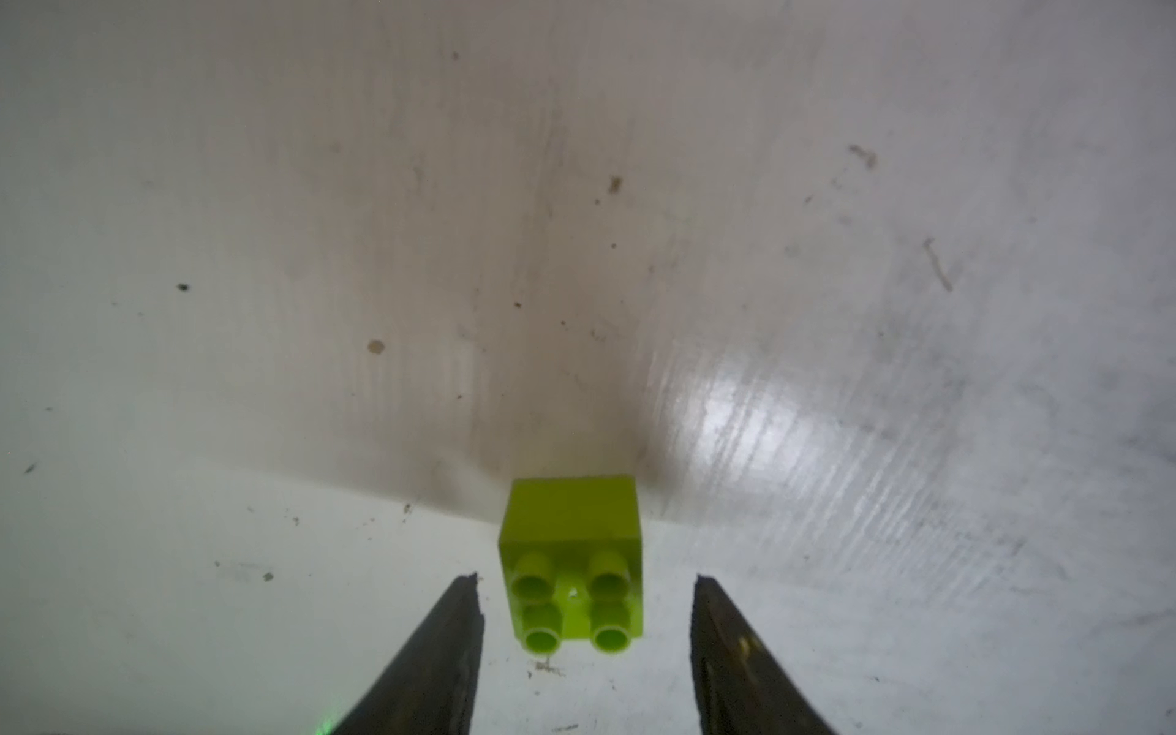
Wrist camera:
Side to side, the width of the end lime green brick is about 3 cm.
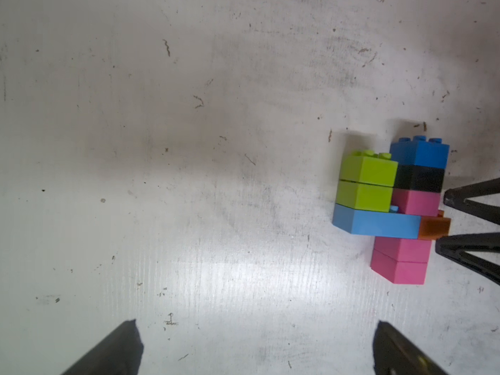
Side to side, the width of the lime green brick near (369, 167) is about 3 cm.
